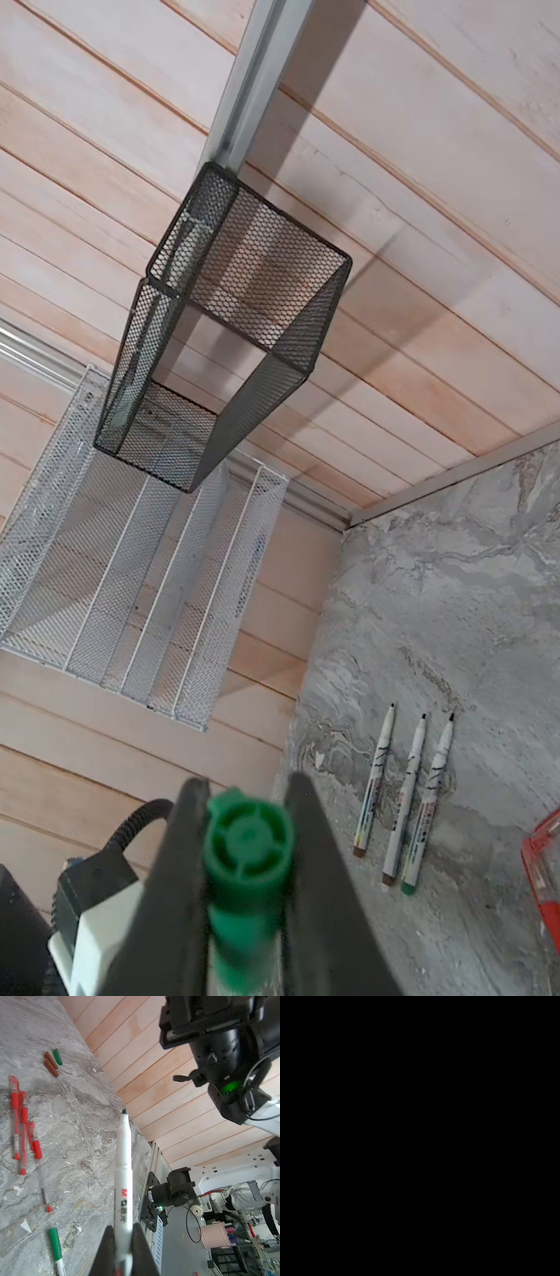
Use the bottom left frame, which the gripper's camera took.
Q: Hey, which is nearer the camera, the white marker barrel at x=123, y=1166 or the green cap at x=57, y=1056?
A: The white marker barrel
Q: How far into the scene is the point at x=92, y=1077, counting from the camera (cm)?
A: Roughly 54 cm
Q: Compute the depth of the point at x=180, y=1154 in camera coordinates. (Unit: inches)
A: Roughly 33 in
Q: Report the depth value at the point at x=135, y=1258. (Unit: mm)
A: Roughly 68 mm
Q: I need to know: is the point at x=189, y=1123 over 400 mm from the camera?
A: Yes
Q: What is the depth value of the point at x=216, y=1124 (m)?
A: Roughly 0.75 m
